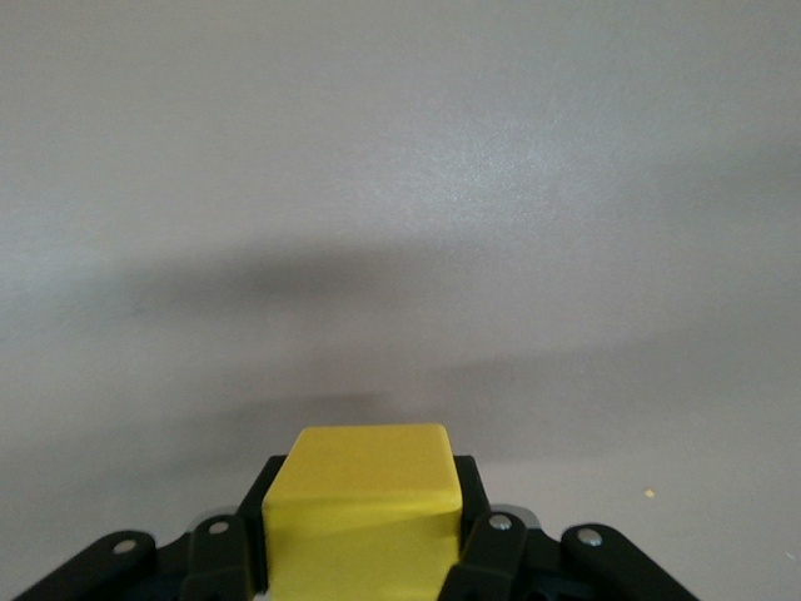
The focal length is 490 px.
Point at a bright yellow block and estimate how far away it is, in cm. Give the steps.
Pixel: (363, 506)
Edge pixels: (263, 512), (459, 512)
Apparent size = 459 - 263 = 196 px
True size ≈ 4.8 cm
Depth = focal length × true size / apparent size = 490 × 4.8 / 196 = 12.0 cm
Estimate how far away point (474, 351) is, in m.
0.225
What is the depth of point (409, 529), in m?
0.116
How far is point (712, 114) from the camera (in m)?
0.210
